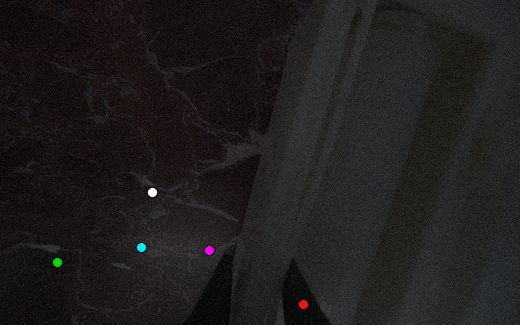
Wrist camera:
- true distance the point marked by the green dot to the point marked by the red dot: 0.186 m
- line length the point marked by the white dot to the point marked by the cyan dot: 0.042 m
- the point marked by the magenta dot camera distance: 0.152 m
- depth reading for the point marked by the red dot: 0.063 m
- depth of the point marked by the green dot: 0.139 m
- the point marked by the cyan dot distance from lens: 0.145 m
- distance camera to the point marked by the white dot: 0.141 m
